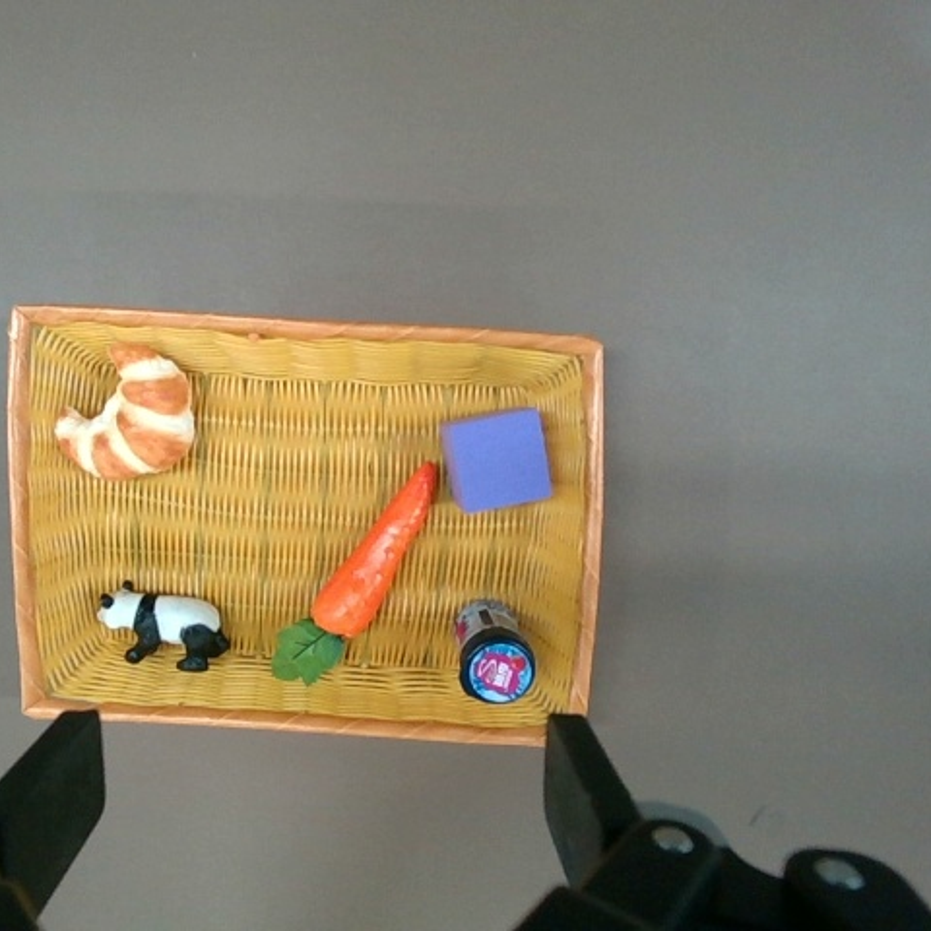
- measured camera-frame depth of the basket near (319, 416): 22.0 in.
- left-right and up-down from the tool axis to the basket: 1.1 in left, then 2.8 in up.
